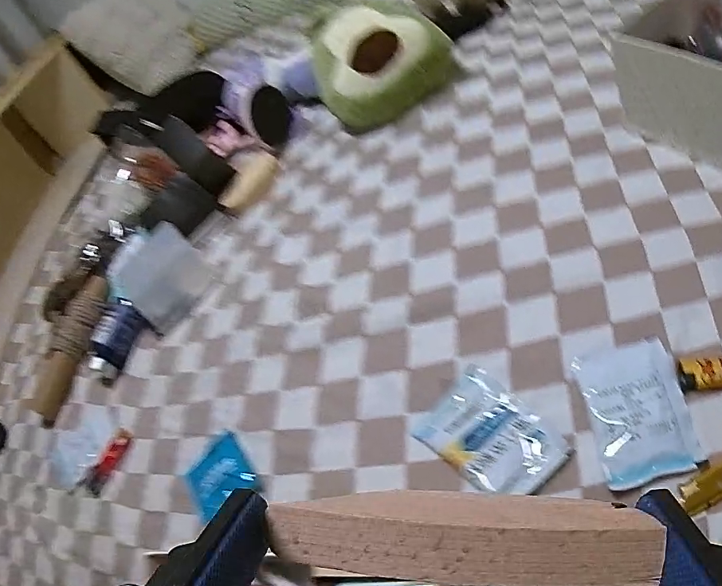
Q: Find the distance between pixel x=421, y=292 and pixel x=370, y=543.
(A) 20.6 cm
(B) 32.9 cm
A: B
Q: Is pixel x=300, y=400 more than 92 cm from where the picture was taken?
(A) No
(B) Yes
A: A
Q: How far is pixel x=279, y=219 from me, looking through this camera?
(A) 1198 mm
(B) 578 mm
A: B
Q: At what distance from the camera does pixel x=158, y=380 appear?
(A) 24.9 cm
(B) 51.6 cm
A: B
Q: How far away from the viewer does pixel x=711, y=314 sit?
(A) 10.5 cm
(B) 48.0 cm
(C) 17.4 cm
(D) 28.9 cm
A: D
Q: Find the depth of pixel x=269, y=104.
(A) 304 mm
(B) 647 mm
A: B
